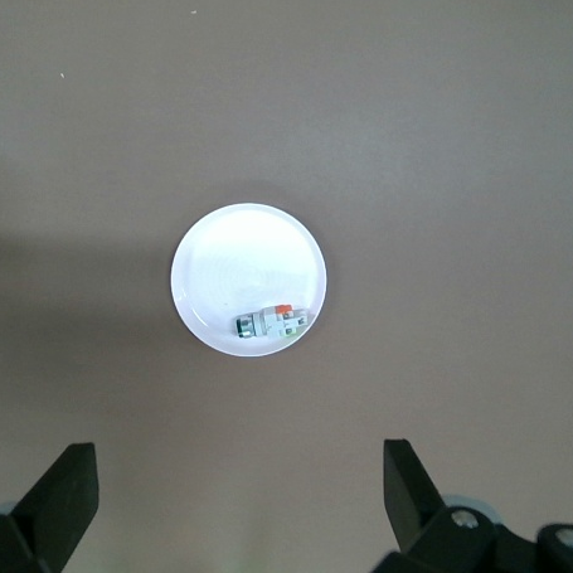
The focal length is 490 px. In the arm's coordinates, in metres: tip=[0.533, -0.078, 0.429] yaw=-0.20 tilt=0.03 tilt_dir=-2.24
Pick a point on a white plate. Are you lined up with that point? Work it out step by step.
White plate: at (248, 258)
Going straight down, the gripper lands at: (264, 272)
Error right in the image ~ -0.018 m
Error up in the image ~ 0.016 m
Image right, in the arm's axes = (cos(yaw), sin(yaw)) = (cos(-0.20), sin(-0.20)) = (0.980, -0.199)
Image up, in the arm's axes = (-sin(yaw), cos(yaw)) = (0.199, 0.980)
Move = error right * image right + error up * image up = -0.018 * (0.980, -0.199) + 0.016 * (0.199, 0.980) = (-0.014, 0.019) m
Goal = tip + move = (0.533, -0.078) + (-0.014, 0.019) = (0.519, -0.059) m
Distance to move = sqrt((-0.014)**2 + 0.019**2) = 0.024 m
Lined up (within 0.02 m)? 0.024 >= 0.02, so no
